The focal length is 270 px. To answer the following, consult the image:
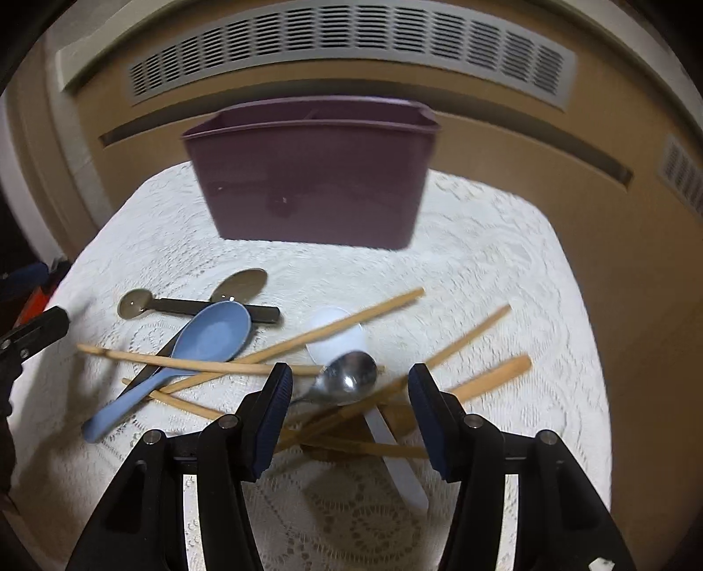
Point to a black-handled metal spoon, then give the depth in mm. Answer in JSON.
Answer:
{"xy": [136, 304], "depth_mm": 182}

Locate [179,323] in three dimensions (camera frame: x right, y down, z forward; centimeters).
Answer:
(-12.7, 1.8, 17.3)

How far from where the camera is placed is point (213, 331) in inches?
6.03

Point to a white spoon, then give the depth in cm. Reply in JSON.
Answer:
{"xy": [338, 336], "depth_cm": 17.0}

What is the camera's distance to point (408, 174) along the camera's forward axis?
0.161m

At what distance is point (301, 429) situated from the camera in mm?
131

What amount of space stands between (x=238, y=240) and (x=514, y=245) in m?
0.260

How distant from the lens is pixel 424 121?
6.26 inches

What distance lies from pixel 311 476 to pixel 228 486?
0.285 ft

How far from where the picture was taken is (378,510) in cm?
10.7

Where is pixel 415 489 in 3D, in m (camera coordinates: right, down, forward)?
(0.034, 0.100, 0.113)

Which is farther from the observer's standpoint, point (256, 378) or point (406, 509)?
point (256, 378)

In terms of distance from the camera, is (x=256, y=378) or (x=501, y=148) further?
(x=501, y=148)

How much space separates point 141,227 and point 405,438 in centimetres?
35.0

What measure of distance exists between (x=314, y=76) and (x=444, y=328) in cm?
28.2

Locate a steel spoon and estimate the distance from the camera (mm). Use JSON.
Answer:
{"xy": [347, 380], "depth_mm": 131}

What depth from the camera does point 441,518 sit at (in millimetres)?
102

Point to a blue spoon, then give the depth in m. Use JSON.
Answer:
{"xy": [211, 332], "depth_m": 0.153}

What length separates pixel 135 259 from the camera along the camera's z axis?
0.712ft

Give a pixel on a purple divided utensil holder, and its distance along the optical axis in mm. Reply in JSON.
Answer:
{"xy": [312, 176], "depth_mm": 170}

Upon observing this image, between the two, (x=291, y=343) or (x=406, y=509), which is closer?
(x=406, y=509)

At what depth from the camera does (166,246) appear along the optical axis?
0.227m
